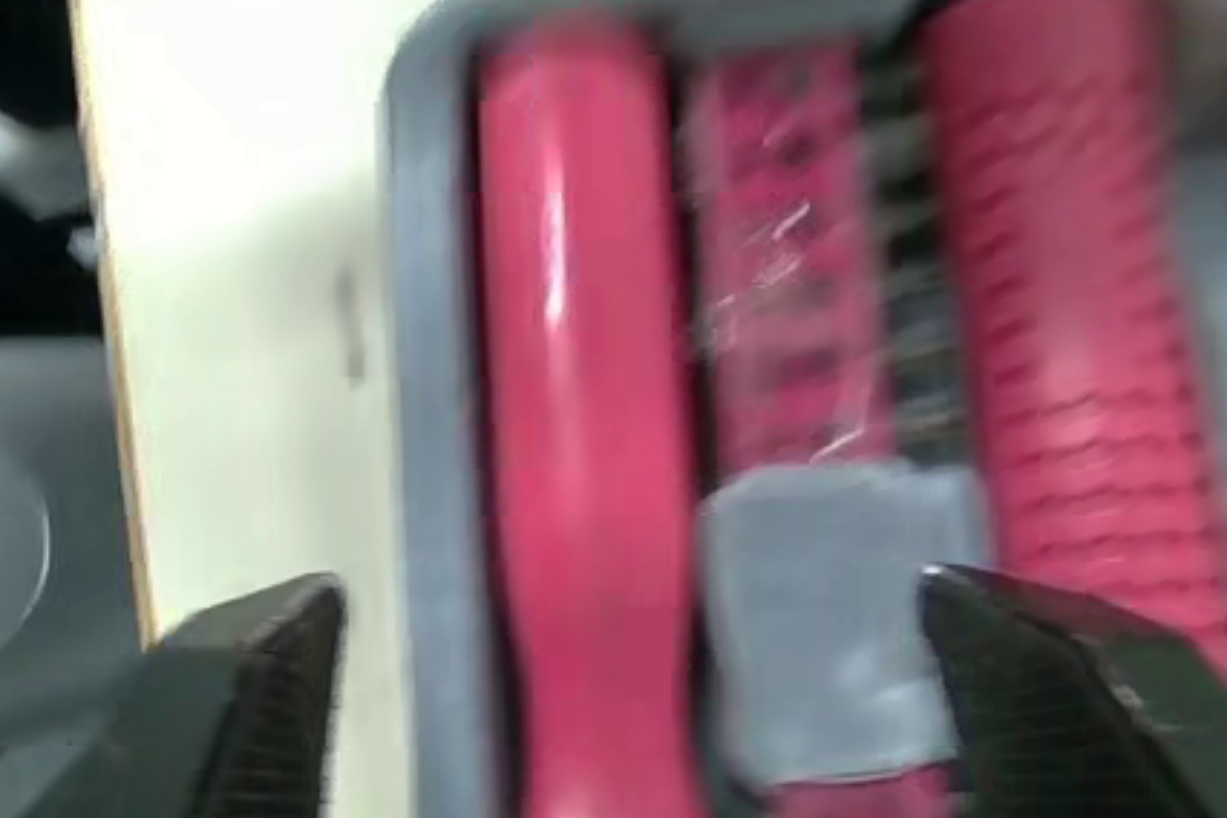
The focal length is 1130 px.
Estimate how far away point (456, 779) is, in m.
0.12
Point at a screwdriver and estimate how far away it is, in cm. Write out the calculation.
Position in the image: (580, 254)
Edges: (508, 618), (689, 607)
Size in pixels = sqrt((689 - 508)^2 + (618 - 607)^2) = 181 px
Real size: about 1.8 cm
Depth = focal length * real size / size in pixels = 1130 * 1.8 / 181 = 11.2 cm
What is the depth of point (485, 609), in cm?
11.8
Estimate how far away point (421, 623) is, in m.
0.12
